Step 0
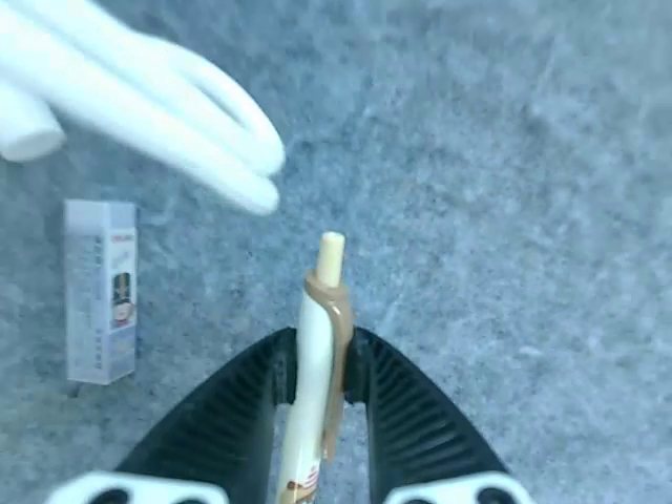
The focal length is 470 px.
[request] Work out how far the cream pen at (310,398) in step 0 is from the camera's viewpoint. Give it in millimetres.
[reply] 124 millimetres
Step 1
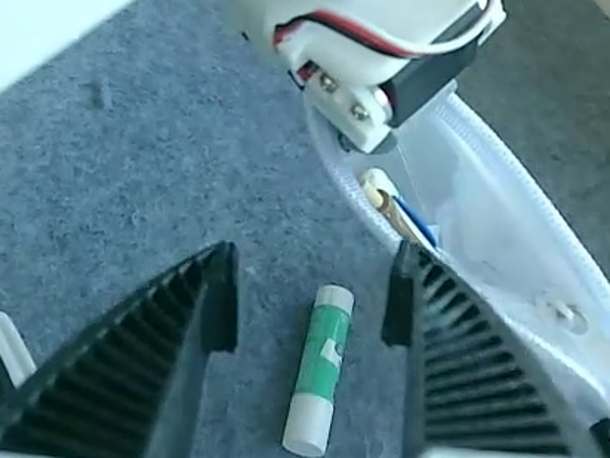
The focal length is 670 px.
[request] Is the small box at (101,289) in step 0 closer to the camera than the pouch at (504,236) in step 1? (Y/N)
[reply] Y
